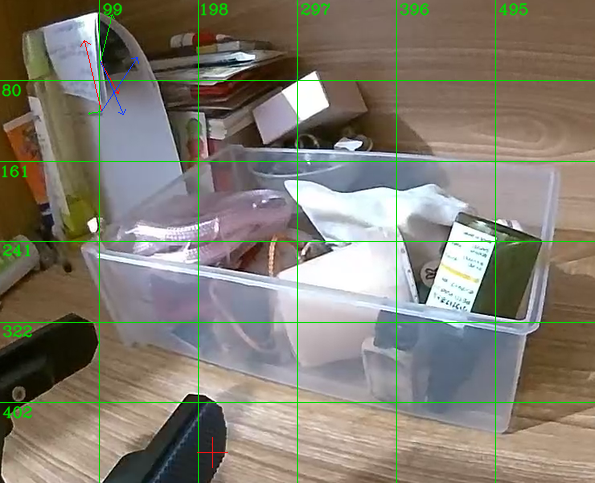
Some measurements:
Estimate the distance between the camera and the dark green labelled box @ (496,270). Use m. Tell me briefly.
It's roughly 0.193 m from the lens.
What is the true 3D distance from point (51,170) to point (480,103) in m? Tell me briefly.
0.396 m
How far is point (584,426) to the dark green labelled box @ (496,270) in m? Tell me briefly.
My estimate is 0.092 m.
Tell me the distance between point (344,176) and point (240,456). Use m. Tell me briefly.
It comes to 0.209 m.
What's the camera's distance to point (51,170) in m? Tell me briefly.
Close to 0.435 m.
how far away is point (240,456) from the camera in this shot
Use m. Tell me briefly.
Roughly 0.228 m from the viewpoint.
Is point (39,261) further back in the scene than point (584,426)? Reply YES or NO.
YES
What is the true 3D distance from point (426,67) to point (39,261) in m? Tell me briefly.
I get 0.404 m.
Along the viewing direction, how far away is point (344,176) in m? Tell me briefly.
Around 0.357 m.
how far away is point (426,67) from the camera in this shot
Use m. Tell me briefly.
Roughly 0.398 m from the viewpoint.
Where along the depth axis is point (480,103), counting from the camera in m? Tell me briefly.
It's 0.390 m away.
